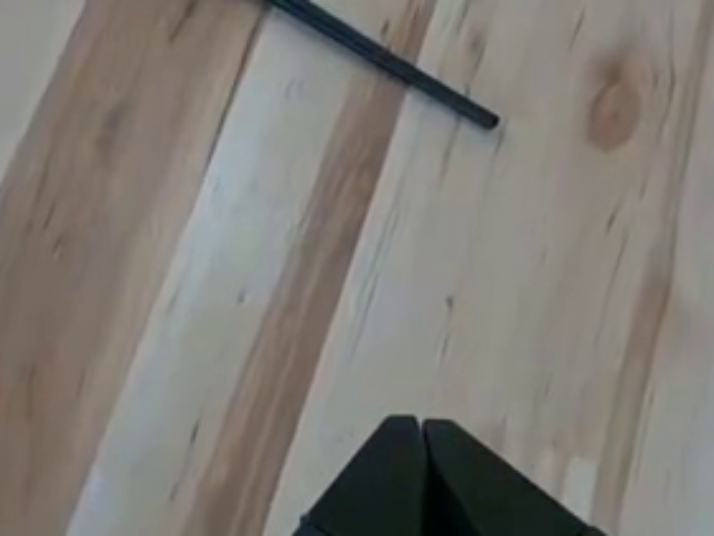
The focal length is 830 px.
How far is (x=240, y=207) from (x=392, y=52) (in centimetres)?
6.6

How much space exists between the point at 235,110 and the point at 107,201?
0.137 ft

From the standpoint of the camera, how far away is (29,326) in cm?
19.2

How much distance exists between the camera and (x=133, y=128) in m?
0.21

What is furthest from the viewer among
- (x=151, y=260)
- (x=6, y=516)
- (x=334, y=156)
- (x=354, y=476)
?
(x=334, y=156)

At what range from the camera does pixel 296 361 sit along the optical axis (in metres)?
0.21

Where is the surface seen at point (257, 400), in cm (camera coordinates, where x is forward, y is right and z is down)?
(20.5, -2.5, 3.3)

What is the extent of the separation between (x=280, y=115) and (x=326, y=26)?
2.9 cm

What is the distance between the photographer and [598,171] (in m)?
0.25

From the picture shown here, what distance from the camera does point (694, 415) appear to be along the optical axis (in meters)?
0.24

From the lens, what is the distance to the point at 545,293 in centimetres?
23.8

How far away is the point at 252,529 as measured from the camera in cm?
19.7

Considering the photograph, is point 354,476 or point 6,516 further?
point 6,516

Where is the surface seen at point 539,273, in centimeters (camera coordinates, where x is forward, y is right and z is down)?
(23.9, 5.3, 0.2)

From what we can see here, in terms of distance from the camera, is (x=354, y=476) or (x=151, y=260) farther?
(x=151, y=260)

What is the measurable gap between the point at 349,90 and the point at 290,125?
0.02m

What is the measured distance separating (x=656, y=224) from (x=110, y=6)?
0.559 feet

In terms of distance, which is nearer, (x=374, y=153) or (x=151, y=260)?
(x=151, y=260)

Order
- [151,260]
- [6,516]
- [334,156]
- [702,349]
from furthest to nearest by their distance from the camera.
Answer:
[702,349]
[334,156]
[151,260]
[6,516]

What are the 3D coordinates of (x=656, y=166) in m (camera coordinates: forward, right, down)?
(0.261, 0.094, -0.032)

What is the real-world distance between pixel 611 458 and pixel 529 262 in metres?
0.06

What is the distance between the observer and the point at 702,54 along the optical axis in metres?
0.28

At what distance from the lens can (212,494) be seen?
0.644 feet
